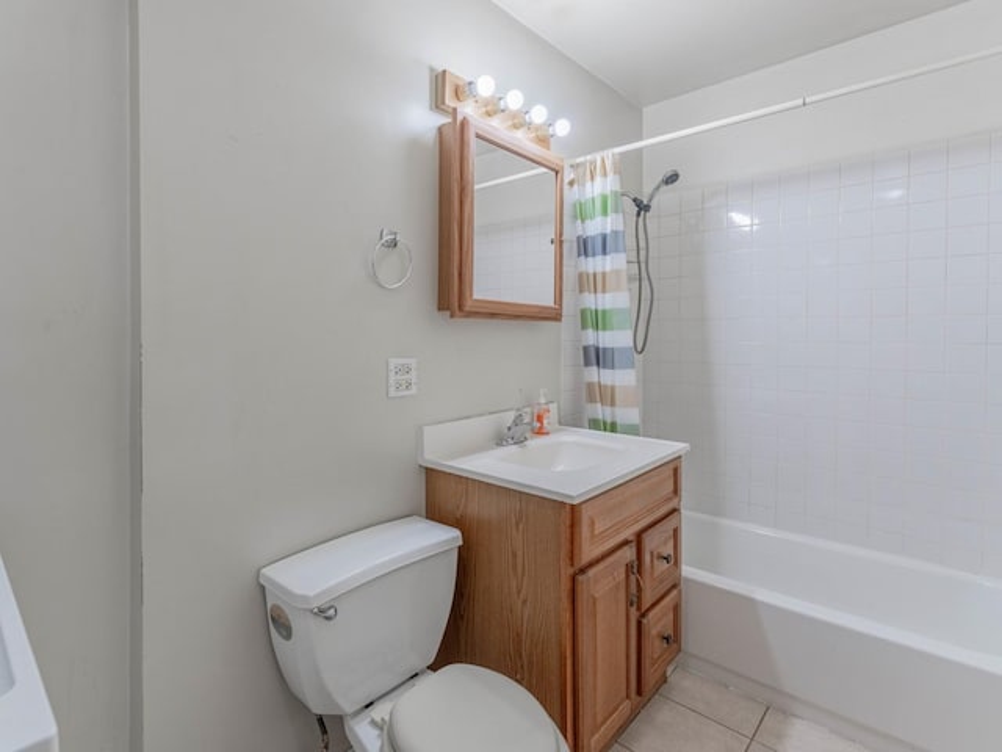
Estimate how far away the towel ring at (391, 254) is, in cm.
150.4
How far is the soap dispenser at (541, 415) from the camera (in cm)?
200.2
